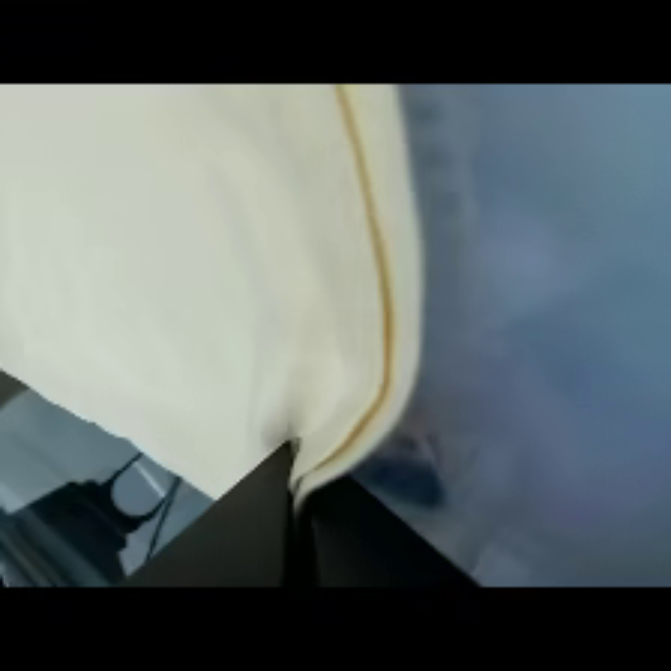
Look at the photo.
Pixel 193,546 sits 13 cm from the camera.
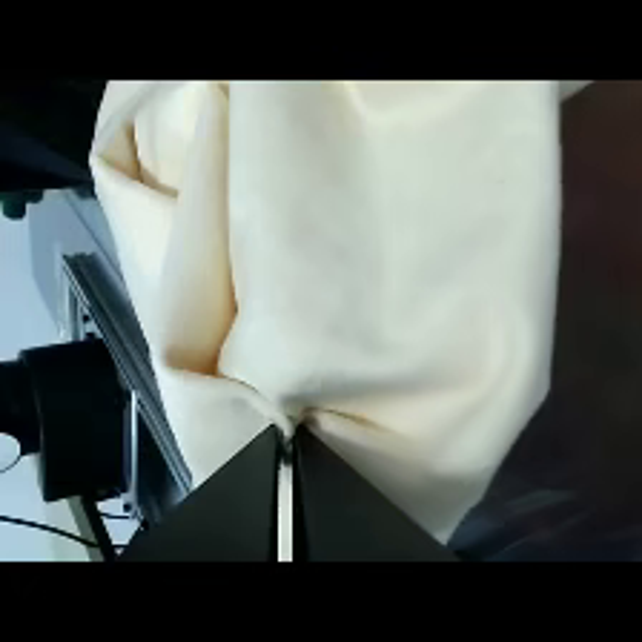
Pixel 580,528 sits 23 cm from the camera.
